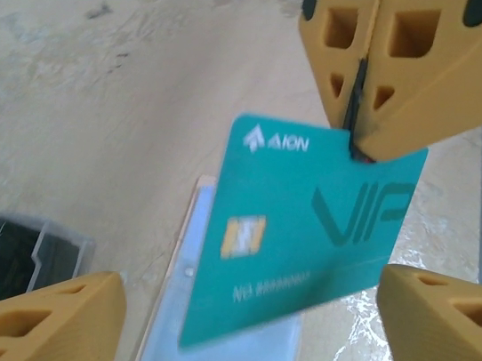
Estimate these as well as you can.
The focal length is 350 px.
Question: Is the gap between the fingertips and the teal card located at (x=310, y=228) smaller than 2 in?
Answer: Yes

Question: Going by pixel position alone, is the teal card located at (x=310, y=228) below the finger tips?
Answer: No

